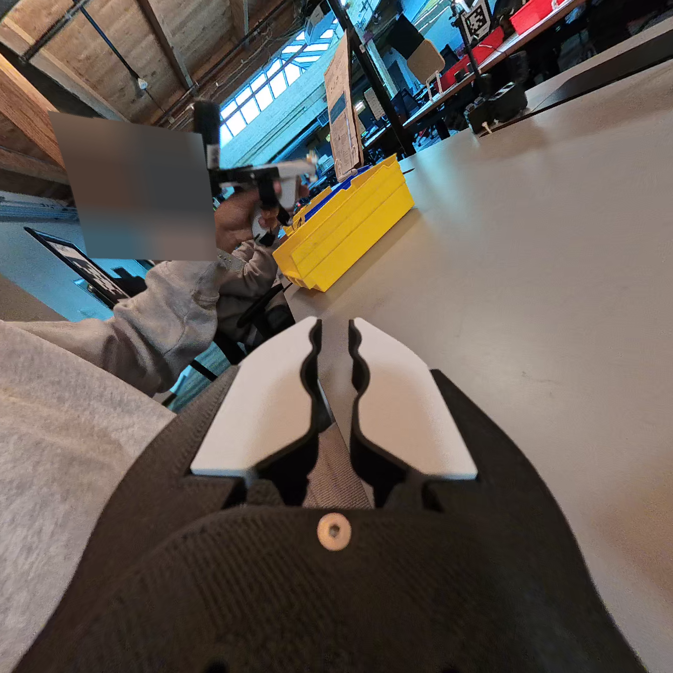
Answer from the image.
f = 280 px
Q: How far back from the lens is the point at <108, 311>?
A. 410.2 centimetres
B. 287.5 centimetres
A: A. 410.2 centimetres
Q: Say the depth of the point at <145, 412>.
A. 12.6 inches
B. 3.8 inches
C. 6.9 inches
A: A. 12.6 inches
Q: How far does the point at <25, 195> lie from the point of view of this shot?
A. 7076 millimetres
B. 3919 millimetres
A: B. 3919 millimetres
